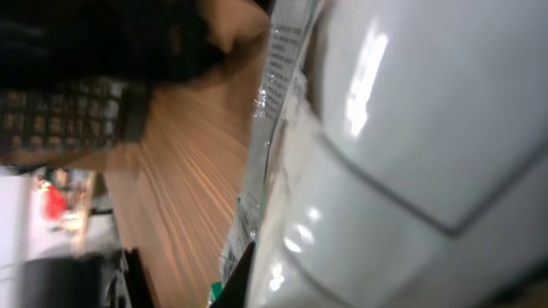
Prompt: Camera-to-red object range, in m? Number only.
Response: 1.947

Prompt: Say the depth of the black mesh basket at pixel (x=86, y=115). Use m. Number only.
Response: 0.394

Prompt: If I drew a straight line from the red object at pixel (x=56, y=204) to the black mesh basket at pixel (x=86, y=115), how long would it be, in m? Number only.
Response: 2.042

